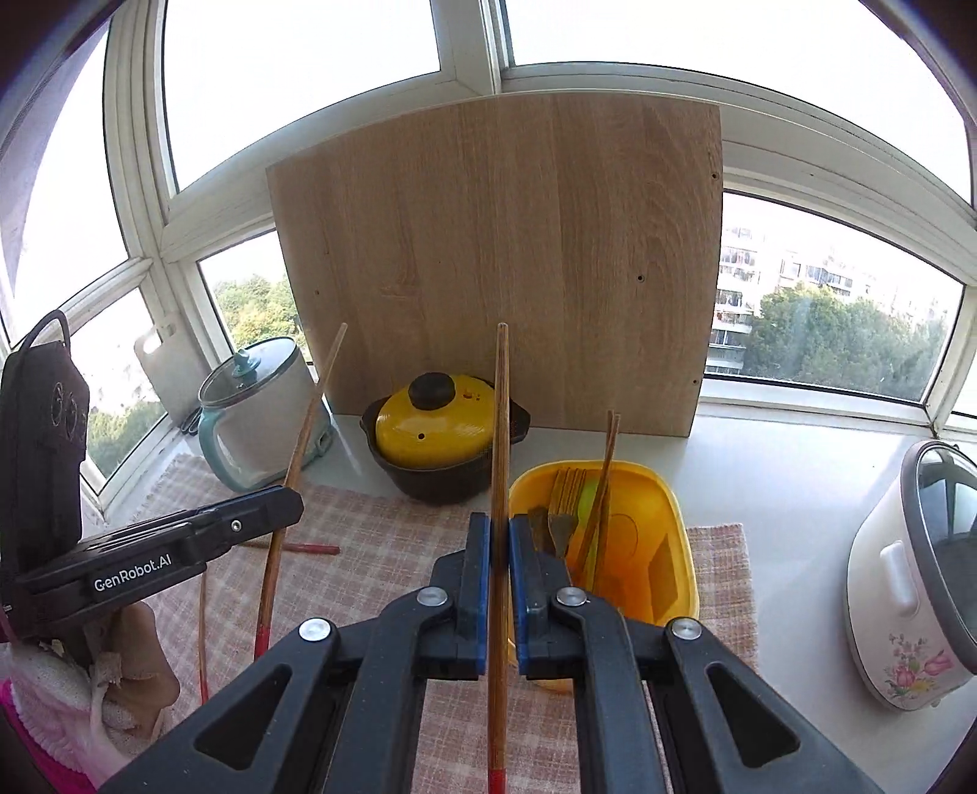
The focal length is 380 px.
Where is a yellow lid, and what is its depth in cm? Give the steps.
Location: (435, 422)
Endpoints: (434, 372), (434, 468)
Size in the image = 468 − 372 = 96 px
Actual size ≈ 10.2 cm
Distance from the camera = focal length × actual size ÷ size in the image = 380 × 10.2 ÷ 96 = 40.4 cm
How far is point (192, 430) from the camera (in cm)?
61.4
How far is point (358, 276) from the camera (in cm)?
43.1
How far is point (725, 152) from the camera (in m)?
0.26
